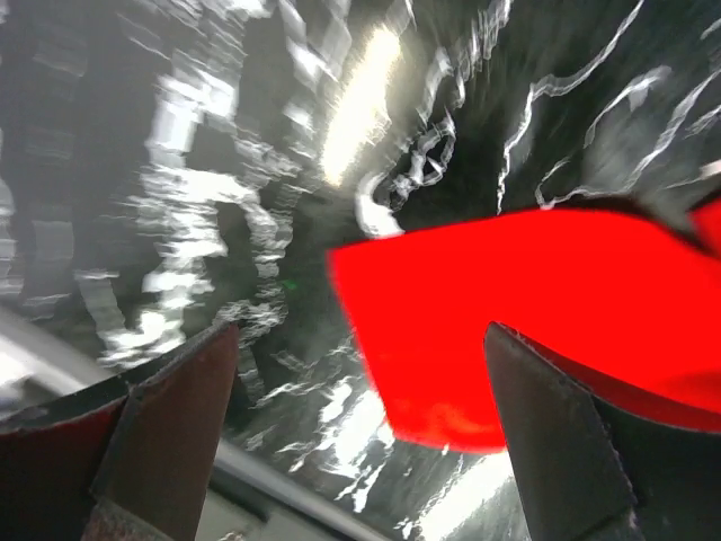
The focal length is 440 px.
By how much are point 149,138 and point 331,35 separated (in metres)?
0.099

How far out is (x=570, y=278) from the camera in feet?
0.579

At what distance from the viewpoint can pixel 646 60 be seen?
0.465 feet

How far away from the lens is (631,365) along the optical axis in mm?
184

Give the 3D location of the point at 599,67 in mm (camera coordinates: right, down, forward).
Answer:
(78, -70, 146)

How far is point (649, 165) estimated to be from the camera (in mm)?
154

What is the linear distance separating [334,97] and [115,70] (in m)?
0.101

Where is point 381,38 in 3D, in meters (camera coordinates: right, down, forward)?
(0.006, -0.086, 0.159)

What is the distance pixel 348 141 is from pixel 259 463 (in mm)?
216

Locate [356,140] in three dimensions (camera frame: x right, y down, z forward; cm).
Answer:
(-0.3, -5.4, 17.8)

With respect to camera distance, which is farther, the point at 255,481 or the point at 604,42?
the point at 255,481

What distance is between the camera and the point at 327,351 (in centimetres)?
22.9

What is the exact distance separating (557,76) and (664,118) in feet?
0.126

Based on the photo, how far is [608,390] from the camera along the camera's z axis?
88mm

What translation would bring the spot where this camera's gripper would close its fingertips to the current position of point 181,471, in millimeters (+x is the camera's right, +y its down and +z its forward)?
(-42, 27, -45)

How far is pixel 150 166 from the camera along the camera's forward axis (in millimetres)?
208

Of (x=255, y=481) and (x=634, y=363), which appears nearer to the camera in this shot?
(x=634, y=363)

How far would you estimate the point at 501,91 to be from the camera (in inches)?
6.16

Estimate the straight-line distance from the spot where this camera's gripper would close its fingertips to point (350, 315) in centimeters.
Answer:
6.5

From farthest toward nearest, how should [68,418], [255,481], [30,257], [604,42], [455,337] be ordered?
[255,481]
[30,257]
[455,337]
[604,42]
[68,418]

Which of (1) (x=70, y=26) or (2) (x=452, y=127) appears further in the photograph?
(1) (x=70, y=26)

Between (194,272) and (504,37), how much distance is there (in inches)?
6.96

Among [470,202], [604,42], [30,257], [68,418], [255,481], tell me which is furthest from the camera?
[255,481]

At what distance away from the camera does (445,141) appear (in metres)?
0.169

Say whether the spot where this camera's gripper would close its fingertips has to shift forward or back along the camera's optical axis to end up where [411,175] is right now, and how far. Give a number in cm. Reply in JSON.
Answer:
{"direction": "forward", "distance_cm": 2.9}

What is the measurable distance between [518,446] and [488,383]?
85 millimetres

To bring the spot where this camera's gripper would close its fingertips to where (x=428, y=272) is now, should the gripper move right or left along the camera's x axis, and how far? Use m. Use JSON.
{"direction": "right", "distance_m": 0.029}
